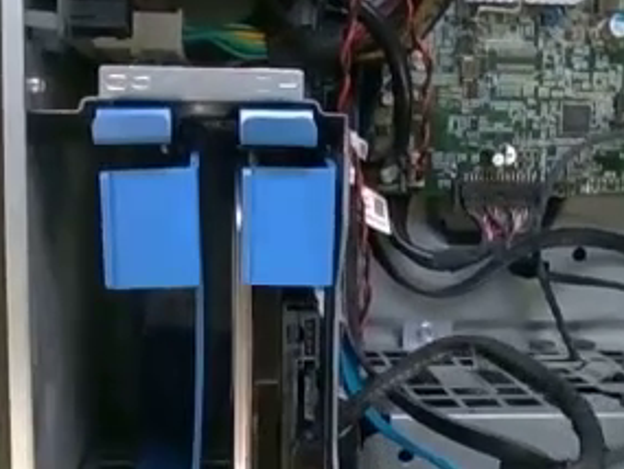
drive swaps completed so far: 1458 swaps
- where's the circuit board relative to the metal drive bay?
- to the right of it
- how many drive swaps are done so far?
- 1458 swaps are done so far.
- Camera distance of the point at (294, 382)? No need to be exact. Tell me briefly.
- The point at (294, 382) is at a depth of 0.20 meters.
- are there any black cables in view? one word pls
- yes
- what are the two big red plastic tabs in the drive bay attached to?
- The two big plastic tabs in the drive bay are blue, not red.
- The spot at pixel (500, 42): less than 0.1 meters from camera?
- no
